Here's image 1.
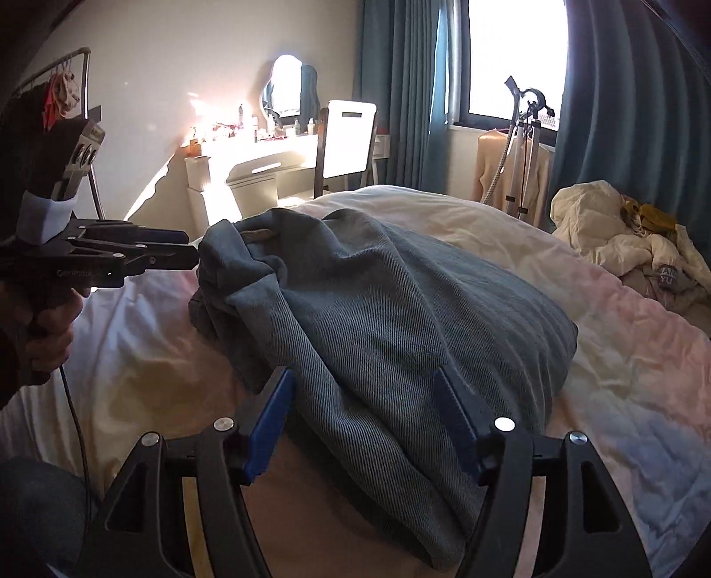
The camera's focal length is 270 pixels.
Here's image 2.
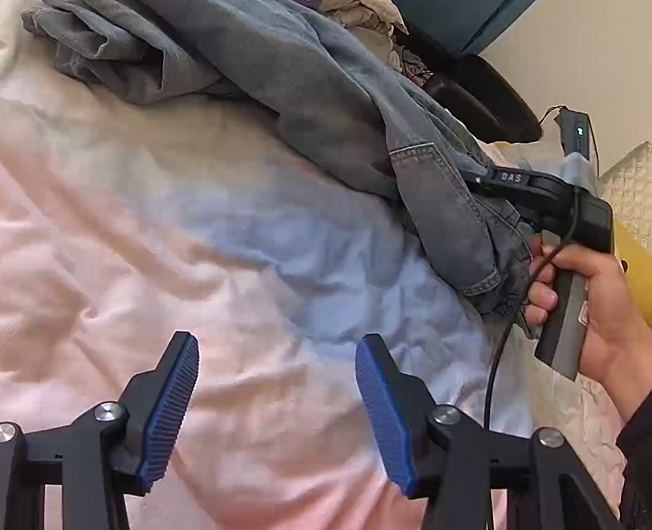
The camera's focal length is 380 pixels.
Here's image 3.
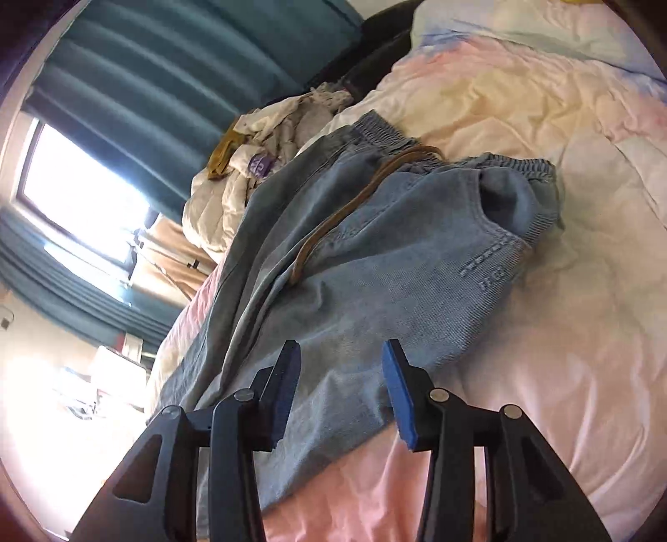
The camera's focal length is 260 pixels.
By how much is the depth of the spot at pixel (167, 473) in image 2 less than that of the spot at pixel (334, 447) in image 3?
10.1 cm.

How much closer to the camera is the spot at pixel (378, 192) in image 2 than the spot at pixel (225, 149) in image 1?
55.1 cm.

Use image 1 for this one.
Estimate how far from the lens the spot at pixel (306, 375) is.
Around 12.4 cm.

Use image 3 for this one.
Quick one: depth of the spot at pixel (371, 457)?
Around 20.4 cm.

